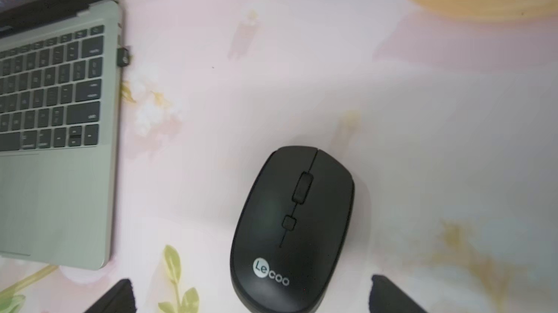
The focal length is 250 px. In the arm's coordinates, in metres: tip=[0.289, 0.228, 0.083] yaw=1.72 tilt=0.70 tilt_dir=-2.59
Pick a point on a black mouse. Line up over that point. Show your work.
Black mouse: pixel (291, 236)
Spot straight below the gripper: (274, 265)
Error right in the picture ≈ 0.008 m
Error up in the picture ≈ 0.014 m
Picture right, in the arm's axes = (cos(yaw), sin(yaw)) = (cos(1.72), sin(1.72)) = (-0.149, 0.989)
Picture up, in the arm's axes = (-sin(yaw), cos(yaw)) = (-0.989, -0.149)
Move = error right × picture right + error up × picture up = 0.008 × (-0.149, 0.989) + 0.014 × (-0.989, -0.149) = (-0.015, 0.006) m
Target = tip + move = (0.289, 0.228) + (-0.015, 0.006) = (0.274, 0.234) m
Distance to move = √((-0.015)² + 0.006²) = 0.016 m
Already lined up (within 0.02 m)? 0.016 < 0.02, so yes
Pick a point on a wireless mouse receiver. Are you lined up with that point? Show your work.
Wireless mouse receiver: pixel (124, 56)
Spot straight below the gripper: (274, 265)
Error right in the picture ≈ -0.133 m
Error up in the picture ≈ 0.141 m
Picture right, in the arm's axes = (cos(yaw), sin(yaw)) = (cos(1.72), sin(1.72)) = (-0.149, 0.989)
Picture up, in the arm's axes = (-sin(yaw), cos(yaw)) = (-0.989, -0.149)
Move = error right × picture right + error up × picture up = -0.133 × (-0.149, 0.989) + 0.141 × (-0.989, -0.149) = (-0.120, -0.153) m
Target = tip + move = (0.289, 0.228) + (-0.120, -0.153) = (0.169, 0.075) m
Distance to move = √((-0.120)² + (-0.153)²) = 0.194 m
Lined up (within 0.02 m)? 0.194 ≥ 0.02, so no
